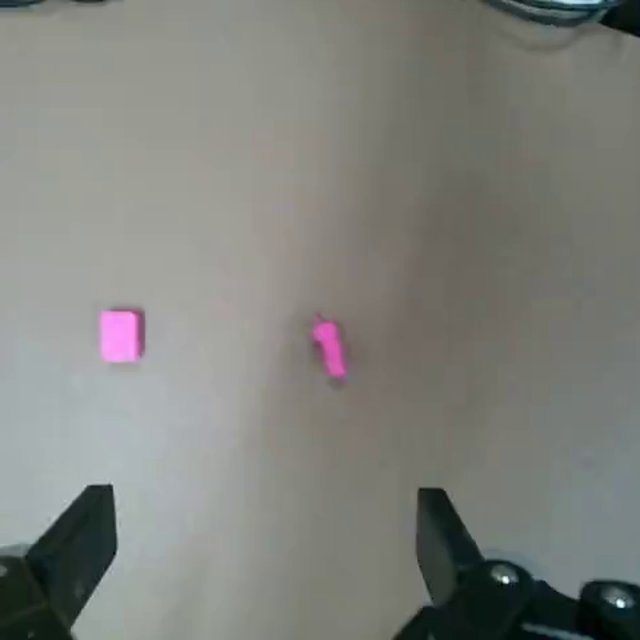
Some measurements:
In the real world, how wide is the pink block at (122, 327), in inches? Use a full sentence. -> The span of the pink block at (122, 327) from edge to edge is 1 inch.
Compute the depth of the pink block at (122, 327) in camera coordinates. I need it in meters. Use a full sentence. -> The camera sees the pink block at (122, 327) at a depth of 0.35 meters.
